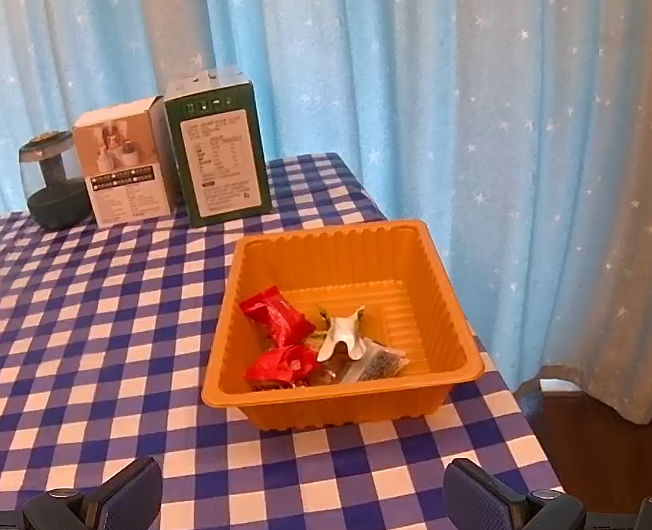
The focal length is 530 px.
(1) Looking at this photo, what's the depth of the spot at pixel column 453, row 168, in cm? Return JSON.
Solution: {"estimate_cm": 110.1}
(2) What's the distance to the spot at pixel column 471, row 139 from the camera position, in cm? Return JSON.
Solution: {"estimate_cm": 105.4}
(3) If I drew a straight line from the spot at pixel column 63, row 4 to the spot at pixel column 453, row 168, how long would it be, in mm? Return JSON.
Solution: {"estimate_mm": 903}
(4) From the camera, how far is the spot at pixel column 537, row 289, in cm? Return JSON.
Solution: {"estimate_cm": 123.4}
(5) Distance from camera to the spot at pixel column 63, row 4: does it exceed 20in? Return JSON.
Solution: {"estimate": true}
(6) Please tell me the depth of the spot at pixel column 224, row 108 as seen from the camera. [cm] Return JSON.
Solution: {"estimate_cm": 73.7}
